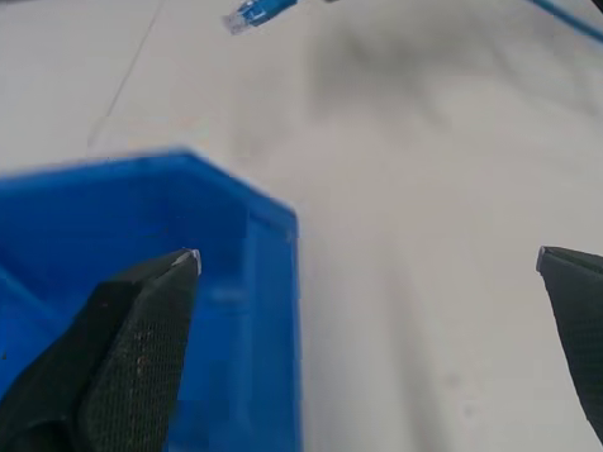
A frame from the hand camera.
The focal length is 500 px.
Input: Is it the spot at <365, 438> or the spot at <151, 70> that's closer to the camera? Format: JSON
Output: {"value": "spot at <365, 438>"}
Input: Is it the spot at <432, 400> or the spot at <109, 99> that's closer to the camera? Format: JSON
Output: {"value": "spot at <432, 400>"}
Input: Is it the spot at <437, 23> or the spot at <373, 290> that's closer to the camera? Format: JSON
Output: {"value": "spot at <373, 290>"}
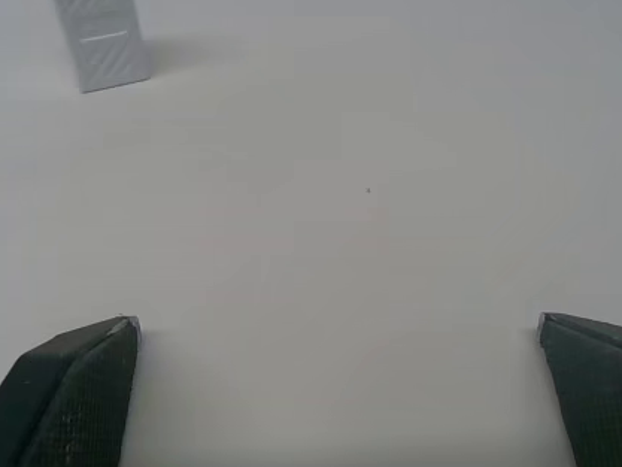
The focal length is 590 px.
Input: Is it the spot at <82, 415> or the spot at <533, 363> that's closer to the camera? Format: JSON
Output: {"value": "spot at <82, 415>"}
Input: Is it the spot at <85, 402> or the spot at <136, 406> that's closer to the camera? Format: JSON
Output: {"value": "spot at <85, 402>"}
